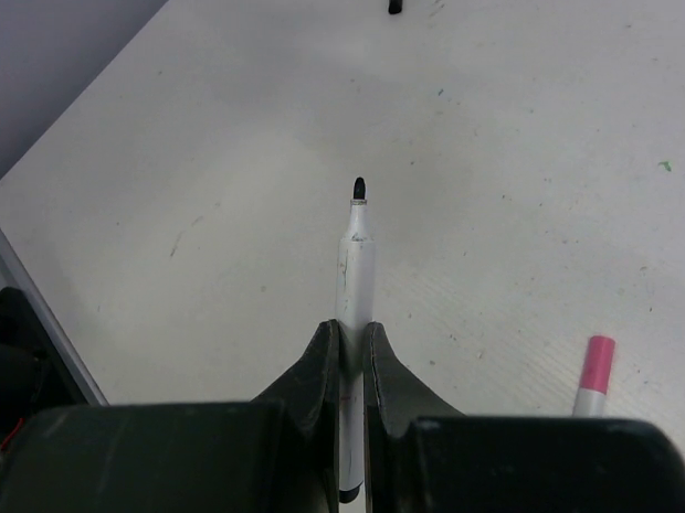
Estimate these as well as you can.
Give me the depth of pixel 174,350.
a. 162 millimeters
b. 332 millimeters
b
How far does pixel 52,314 lie from the point of view of this shot?
a. 391 millimeters
b. 205 millimeters
a
distance pixel 134,119 and pixel 174,350
a. 252 millimeters
b. 165 millimeters
a
